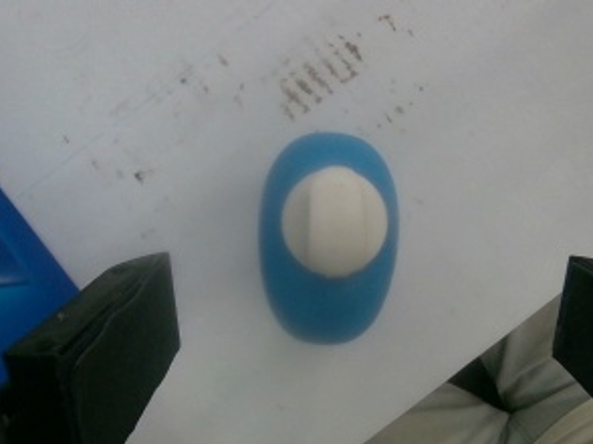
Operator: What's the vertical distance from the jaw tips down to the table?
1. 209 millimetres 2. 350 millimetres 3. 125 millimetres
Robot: 1
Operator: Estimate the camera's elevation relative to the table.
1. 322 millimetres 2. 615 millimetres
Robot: 1
